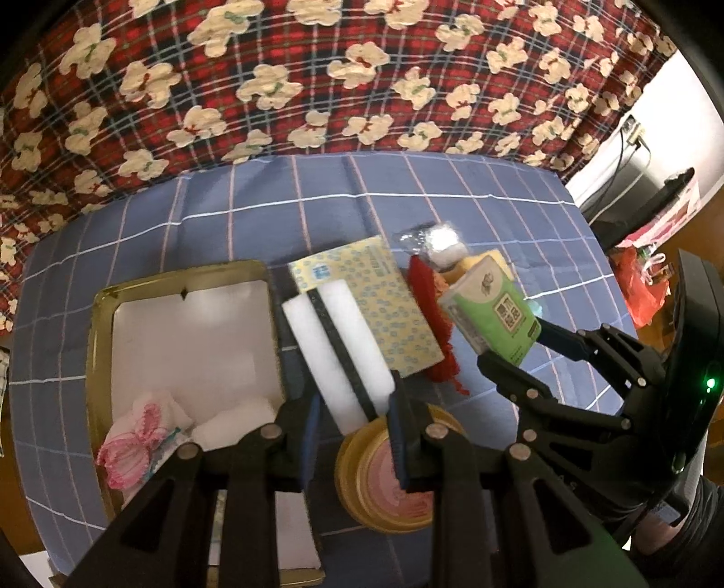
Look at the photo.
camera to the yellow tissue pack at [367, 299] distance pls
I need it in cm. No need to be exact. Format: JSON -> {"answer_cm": 23}
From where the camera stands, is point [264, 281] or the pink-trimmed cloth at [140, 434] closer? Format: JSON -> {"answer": "pink-trimmed cloth at [140, 434]"}
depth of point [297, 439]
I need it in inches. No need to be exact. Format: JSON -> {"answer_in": 3}
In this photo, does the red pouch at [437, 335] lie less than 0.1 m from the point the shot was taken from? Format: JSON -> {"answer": false}
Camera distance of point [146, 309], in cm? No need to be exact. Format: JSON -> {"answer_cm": 23}
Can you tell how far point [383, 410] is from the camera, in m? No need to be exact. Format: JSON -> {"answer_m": 0.10}
